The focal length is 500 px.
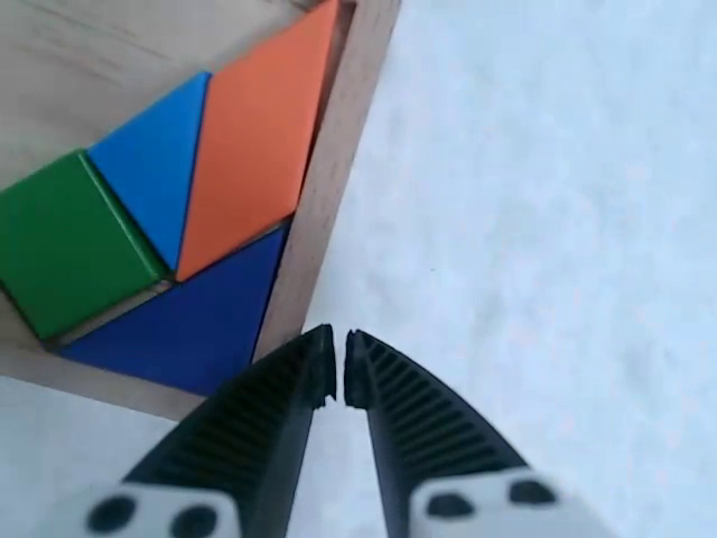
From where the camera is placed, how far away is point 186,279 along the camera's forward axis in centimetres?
12.4

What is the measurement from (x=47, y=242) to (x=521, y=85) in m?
0.121

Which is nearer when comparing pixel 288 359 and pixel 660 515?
pixel 288 359

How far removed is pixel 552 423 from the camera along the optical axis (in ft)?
0.473

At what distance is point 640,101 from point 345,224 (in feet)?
0.261

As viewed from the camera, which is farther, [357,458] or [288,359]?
[357,458]

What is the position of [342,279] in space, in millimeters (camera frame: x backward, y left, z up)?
(-135, 8, -3)

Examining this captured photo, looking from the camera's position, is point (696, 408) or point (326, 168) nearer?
point (326, 168)

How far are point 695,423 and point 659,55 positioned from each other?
101mm

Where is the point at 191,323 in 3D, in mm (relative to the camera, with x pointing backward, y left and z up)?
(-127, 45, -13)

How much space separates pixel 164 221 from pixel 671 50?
12.9 cm

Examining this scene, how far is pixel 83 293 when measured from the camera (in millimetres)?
124

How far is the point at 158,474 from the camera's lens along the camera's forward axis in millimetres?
82

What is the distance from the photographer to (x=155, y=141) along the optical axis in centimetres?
11.7

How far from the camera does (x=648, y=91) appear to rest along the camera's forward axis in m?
0.125

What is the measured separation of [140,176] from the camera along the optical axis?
11.8 cm

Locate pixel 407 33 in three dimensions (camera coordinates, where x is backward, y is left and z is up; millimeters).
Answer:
(-122, -8, 57)

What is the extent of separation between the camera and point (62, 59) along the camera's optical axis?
12.1cm

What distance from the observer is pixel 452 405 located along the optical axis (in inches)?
3.87

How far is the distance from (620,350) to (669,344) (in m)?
0.014

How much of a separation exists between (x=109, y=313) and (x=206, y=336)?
2.5 centimetres
